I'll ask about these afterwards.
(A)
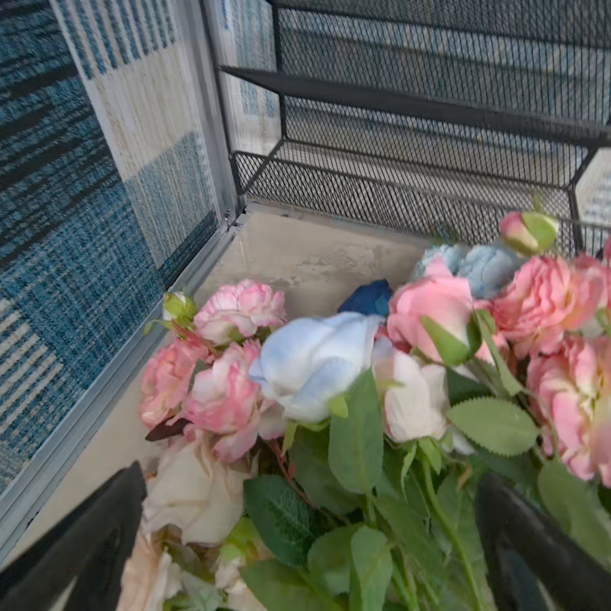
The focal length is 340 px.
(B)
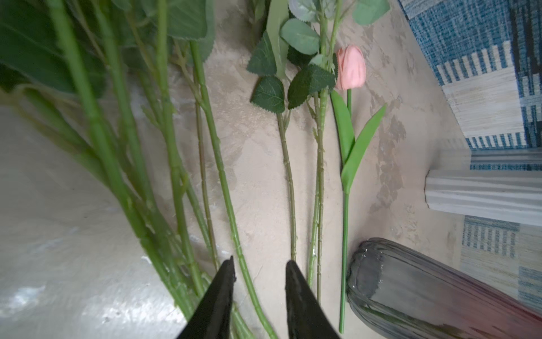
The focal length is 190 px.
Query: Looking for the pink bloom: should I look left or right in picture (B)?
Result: right
